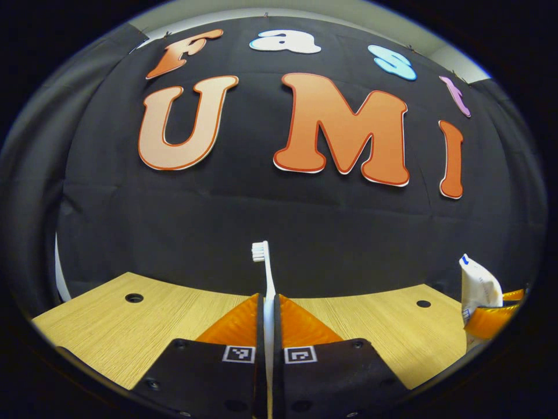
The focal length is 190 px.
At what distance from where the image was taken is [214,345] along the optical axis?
0.194 ft

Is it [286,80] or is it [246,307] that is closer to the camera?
[246,307]

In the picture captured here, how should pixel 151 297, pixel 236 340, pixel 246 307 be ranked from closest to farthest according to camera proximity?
pixel 236 340 → pixel 246 307 → pixel 151 297

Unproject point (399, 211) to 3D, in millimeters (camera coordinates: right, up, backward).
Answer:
(378, -5, -495)

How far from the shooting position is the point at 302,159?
0.447m

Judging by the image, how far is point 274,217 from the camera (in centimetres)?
47.2

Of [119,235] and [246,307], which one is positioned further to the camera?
[119,235]

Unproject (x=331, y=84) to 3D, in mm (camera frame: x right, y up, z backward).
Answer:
(164, 421, -420)

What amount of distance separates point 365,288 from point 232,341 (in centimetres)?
60.3

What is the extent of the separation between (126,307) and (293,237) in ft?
1.717

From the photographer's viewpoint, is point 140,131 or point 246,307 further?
point 140,131

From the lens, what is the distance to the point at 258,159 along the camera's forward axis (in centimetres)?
44.5

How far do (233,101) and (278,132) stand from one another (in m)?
0.166

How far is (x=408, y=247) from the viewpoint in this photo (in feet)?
1.677

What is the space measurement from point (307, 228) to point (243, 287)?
27.6 centimetres

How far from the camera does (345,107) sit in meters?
0.433

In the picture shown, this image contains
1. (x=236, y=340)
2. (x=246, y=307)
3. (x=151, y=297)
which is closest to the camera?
(x=236, y=340)

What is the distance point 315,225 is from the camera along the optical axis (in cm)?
48.1

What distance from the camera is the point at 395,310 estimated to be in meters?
0.404

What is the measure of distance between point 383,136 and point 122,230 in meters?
0.882

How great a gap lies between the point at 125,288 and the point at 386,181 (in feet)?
2.871

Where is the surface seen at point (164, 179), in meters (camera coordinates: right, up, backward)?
(-0.313, 0.096, -0.438)

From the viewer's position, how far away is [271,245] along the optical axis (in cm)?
48.3
